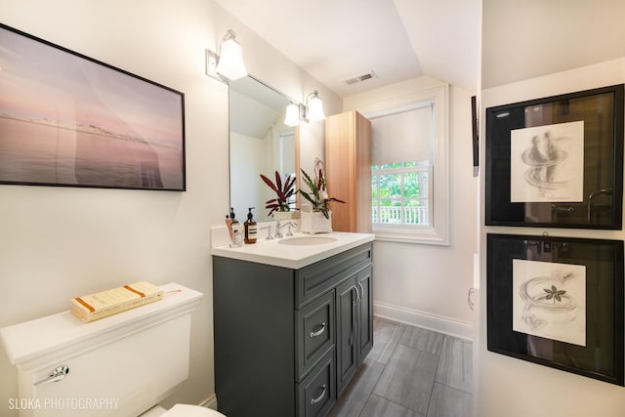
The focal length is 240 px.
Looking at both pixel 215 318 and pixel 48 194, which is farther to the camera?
pixel 215 318

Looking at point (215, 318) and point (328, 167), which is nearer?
point (215, 318)

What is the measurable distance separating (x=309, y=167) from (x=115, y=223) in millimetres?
1476

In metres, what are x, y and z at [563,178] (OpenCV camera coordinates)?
(0.90, -0.11, 0.85)

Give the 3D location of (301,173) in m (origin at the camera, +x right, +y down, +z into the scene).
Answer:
(-0.10, -0.30, 2.04)

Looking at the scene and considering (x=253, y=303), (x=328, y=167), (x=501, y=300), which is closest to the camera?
(x=501, y=300)

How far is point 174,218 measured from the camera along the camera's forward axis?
1.19 metres

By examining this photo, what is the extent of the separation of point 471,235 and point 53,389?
2.59 meters

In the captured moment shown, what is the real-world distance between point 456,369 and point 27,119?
2.63 meters

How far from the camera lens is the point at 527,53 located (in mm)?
910

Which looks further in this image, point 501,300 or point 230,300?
point 230,300

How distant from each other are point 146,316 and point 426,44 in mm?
2239

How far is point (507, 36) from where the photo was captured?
938mm

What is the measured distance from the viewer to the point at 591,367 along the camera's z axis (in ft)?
2.72

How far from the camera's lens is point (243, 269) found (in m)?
1.21

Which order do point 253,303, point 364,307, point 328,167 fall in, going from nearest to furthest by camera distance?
point 253,303 < point 364,307 < point 328,167

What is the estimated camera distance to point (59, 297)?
86 centimetres

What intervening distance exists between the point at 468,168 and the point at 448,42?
1031 millimetres

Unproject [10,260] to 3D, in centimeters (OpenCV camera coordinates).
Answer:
(-97, 17, 77)

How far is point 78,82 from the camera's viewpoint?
88 cm

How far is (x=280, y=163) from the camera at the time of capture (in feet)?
6.10

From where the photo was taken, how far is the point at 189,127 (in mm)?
1255

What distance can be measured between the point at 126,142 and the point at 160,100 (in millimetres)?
266
